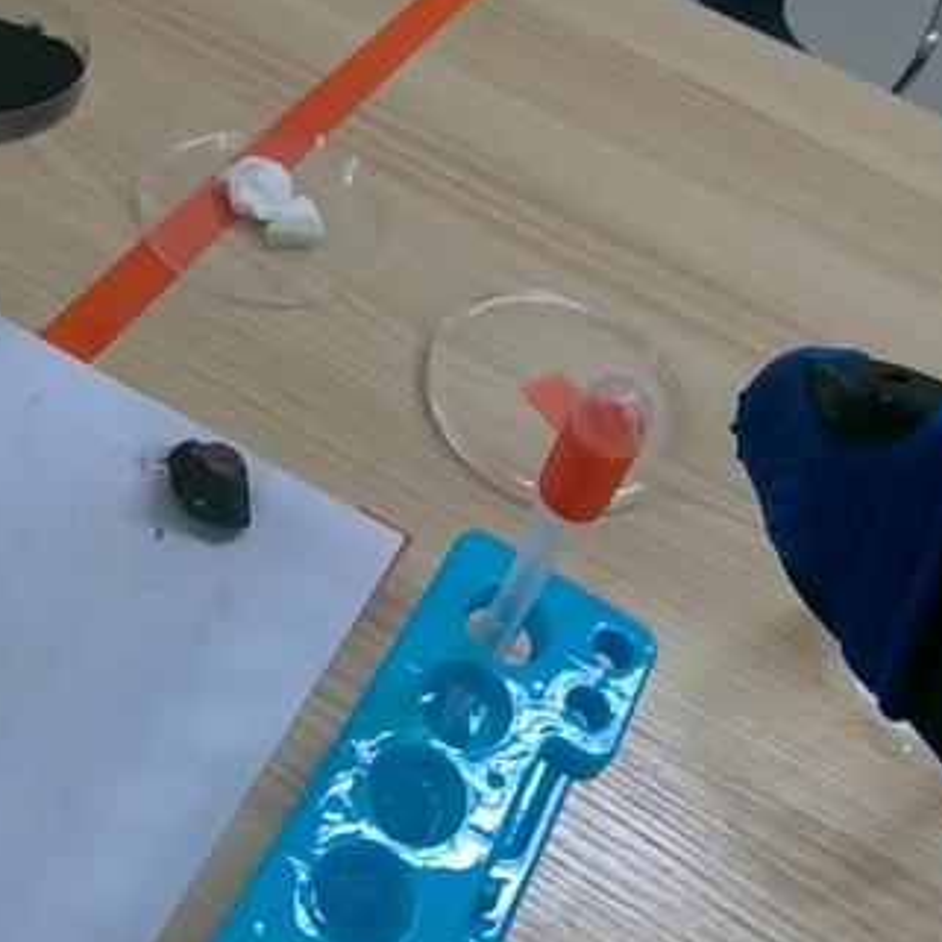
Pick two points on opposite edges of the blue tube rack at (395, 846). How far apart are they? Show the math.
Real span ≈ 5.5 cm
Opposite edges: (303, 792), (511, 914)
Span in pixels = √((511 - 303)² + (914 - 792)²) = 241 px
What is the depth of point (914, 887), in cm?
30.3
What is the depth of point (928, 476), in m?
0.089
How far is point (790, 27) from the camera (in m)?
1.190
